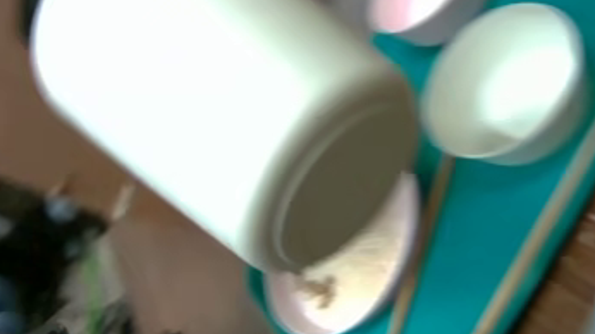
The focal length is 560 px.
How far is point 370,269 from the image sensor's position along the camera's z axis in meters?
0.45

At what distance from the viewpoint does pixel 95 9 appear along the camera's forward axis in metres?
0.19

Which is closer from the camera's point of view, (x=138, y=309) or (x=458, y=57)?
(x=458, y=57)

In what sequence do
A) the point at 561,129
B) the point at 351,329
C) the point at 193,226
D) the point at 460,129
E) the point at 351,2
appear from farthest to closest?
the point at 193,226, the point at 351,2, the point at 351,329, the point at 460,129, the point at 561,129

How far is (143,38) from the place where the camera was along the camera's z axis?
0.620 feet

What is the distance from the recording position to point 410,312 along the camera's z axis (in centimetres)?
41.3

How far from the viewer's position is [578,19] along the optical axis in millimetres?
395

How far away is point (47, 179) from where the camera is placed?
0.94 meters

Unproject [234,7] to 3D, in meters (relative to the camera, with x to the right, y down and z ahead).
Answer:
(-0.021, -0.053, 0.187)

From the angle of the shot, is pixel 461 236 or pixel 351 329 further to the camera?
pixel 351 329

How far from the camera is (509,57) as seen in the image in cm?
40.5

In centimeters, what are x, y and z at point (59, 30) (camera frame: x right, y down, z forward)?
(-8.2, -4.7, 19.8)

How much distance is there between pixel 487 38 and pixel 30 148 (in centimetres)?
75.9

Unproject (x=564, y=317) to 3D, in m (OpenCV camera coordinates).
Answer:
(0.160, 0.090, 0.323)

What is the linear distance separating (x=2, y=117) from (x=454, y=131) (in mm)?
743

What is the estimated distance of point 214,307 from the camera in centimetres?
63.6

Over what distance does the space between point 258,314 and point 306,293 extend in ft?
0.28

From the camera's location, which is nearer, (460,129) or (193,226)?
(460,129)

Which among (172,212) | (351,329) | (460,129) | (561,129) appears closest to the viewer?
(561,129)

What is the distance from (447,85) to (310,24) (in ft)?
0.79

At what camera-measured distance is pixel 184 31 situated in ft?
0.61

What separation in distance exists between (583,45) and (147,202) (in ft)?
2.37

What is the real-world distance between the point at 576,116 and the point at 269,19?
25.0 centimetres
